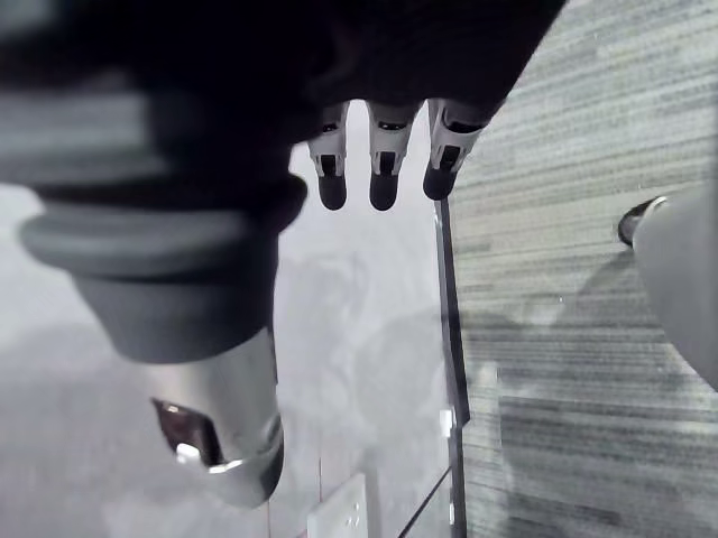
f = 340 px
Between the spot at <429, 218> and the spot at <37, 448>, the one that lies farther from the camera is the spot at <429, 218>.
Given the spot at <489, 144> and the spot at <269, 334>, the farther one from the lens is the spot at <489, 144>.
As the crow flies, the spot at <37, 448> to the spot at <429, 218> is 54.9 centimetres.
Depth-wise, the spot at <450, 291> exceeds the spot at <102, 451> by 46.4 centimetres.
From where the picture was taken, the spot at <313, 519> is about 27.3 centimetres away.
